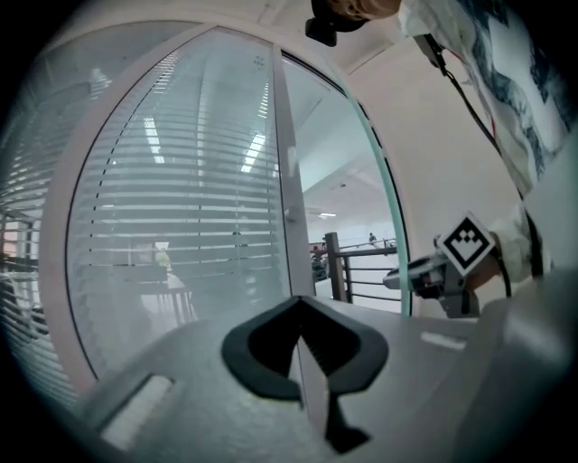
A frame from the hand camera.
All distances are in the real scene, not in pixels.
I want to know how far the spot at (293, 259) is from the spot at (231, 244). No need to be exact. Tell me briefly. Around 110 millimetres.
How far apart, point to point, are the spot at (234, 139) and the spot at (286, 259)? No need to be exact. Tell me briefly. 252 millimetres or so.
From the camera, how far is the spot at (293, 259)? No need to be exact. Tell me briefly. Roughly 242 millimetres.
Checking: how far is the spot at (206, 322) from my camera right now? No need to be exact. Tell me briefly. Its depth is about 152 millimetres.
